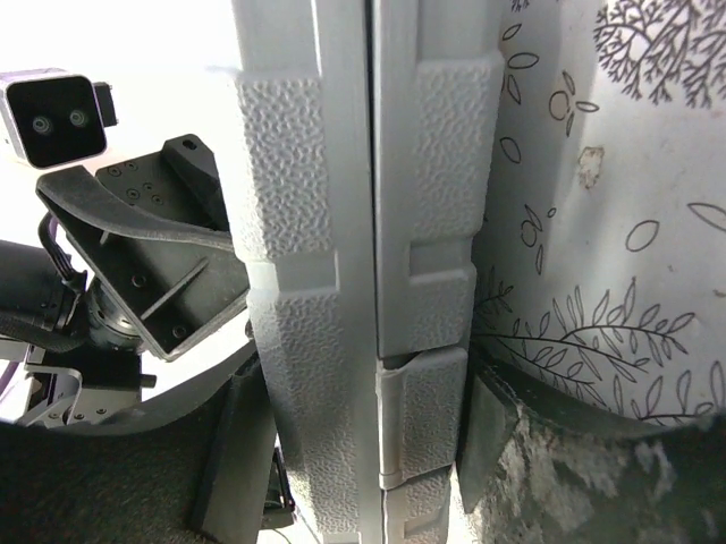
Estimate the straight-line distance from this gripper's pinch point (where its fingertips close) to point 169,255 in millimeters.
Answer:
101

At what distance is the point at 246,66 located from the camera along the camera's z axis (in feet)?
0.198

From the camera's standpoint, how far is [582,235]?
0.085 m

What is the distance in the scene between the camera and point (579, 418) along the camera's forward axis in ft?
0.231

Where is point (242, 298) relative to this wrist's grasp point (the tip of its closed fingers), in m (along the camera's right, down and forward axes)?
(-0.050, -0.010, 0.031)

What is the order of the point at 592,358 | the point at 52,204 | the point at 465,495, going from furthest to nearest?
the point at 52,204, the point at 465,495, the point at 592,358

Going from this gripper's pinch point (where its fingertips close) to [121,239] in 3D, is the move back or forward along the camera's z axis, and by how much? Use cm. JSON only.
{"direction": "forward", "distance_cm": 5.2}

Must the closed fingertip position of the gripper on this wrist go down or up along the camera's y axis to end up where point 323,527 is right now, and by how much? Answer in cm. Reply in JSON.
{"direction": "down", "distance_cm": 4.7}

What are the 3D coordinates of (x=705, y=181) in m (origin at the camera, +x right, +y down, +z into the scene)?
(0.047, -0.013, 0.061)

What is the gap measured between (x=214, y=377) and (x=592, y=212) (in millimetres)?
83

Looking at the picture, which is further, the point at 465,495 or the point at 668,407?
the point at 465,495

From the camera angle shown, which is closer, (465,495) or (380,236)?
(380,236)

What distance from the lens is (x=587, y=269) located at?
0.283 ft

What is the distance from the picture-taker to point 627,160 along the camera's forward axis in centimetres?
7.2

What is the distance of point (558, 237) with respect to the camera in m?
0.092

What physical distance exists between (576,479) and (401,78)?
0.194ft

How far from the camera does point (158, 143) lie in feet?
2.033

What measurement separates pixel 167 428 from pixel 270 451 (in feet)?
0.200

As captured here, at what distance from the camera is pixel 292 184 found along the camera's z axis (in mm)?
70

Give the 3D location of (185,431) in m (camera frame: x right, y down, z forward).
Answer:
(-0.027, 0.023, 0.066)

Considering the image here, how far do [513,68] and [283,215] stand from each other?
6.2cm

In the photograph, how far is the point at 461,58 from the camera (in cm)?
6.6

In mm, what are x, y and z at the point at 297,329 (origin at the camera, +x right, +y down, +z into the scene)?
(-13, 10, 84)

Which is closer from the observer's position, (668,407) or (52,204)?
(668,407)

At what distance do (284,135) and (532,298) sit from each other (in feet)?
0.230

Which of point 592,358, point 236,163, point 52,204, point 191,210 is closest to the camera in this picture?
point 236,163

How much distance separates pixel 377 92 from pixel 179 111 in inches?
25.09
